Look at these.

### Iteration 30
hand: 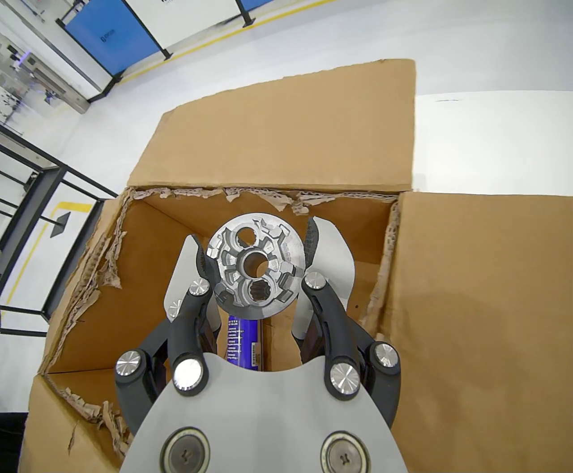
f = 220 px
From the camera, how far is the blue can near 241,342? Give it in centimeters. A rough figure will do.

25 centimetres

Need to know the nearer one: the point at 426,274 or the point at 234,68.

The point at 426,274


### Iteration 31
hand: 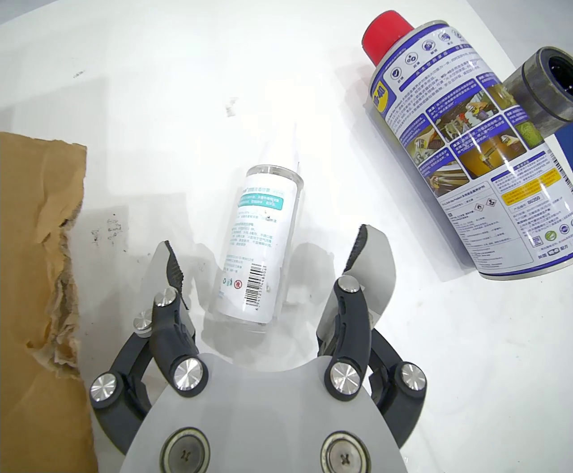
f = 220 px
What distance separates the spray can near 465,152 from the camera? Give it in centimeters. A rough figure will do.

11 centimetres

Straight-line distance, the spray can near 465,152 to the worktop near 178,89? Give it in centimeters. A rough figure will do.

22 centimetres

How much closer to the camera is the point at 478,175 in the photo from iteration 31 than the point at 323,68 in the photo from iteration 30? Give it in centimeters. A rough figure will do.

147 centimetres

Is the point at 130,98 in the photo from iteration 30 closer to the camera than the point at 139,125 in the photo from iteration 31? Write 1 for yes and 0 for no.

0


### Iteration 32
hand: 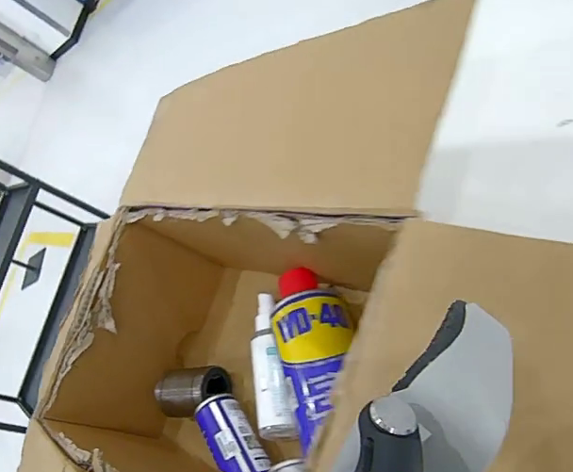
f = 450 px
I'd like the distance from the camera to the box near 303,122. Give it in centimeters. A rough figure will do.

31 centimetres

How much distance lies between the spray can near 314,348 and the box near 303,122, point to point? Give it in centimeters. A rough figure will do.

17 centimetres

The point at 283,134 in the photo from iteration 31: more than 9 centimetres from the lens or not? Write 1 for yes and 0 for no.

1


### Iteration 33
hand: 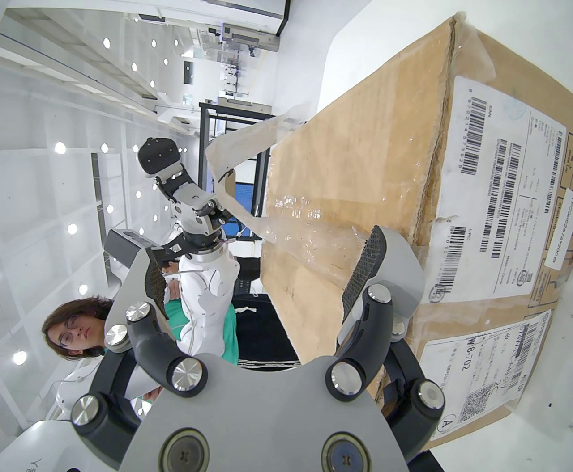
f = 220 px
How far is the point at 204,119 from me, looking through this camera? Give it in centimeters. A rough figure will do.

115 centimetres

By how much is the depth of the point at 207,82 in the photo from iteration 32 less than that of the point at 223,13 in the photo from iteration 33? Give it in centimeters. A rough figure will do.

297 centimetres

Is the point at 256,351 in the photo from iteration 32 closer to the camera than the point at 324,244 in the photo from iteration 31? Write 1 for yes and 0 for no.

0

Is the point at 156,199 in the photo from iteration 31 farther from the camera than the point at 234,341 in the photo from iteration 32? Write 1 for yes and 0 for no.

0

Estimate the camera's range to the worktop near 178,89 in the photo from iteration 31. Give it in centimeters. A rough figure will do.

18 centimetres

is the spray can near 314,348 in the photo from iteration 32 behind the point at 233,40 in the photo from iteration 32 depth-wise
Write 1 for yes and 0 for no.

0

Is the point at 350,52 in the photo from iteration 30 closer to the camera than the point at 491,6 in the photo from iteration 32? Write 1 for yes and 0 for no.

0

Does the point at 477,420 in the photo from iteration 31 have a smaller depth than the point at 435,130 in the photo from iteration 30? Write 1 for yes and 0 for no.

1

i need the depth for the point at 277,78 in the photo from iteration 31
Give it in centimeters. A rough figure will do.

19 centimetres

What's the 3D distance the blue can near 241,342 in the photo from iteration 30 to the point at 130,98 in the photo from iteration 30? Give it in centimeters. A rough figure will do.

370 centimetres

